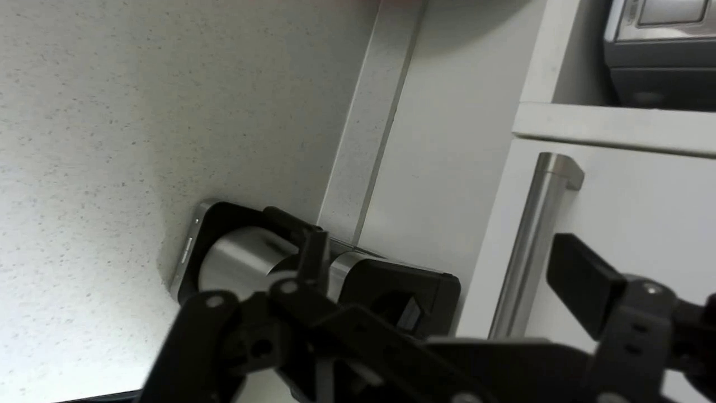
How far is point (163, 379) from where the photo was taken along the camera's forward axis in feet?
0.269

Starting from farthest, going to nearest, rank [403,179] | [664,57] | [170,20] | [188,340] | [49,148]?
1. [403,179]
2. [170,20]
3. [49,148]
4. [664,57]
5. [188,340]

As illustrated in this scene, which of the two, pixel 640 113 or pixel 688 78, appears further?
pixel 688 78

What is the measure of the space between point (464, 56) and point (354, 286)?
0.479 meters

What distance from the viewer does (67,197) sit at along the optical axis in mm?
503

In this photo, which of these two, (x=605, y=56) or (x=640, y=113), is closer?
(x=640, y=113)

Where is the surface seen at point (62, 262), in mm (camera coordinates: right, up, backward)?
(-373, -74, -512)

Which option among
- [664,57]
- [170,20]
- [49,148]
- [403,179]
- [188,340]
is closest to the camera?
[188,340]

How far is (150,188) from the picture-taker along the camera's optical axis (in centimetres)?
57.3

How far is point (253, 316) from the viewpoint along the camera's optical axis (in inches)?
4.38

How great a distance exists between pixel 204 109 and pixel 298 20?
0.232 meters

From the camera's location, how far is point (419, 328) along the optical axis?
19.63 inches

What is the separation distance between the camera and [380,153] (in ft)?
2.548

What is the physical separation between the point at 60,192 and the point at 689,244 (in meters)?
0.602

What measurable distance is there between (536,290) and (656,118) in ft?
0.352

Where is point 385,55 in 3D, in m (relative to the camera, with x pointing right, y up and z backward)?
(0.048, 0.289, -0.803)

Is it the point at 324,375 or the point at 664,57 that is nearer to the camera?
the point at 324,375

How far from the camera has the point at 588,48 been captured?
25.4cm

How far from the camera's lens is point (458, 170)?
26.58 inches

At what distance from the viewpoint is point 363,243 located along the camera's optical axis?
765 millimetres

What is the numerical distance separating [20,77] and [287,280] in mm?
509

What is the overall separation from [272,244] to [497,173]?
0.357m

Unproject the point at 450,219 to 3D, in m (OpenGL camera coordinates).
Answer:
(0.145, -0.026, -0.668)
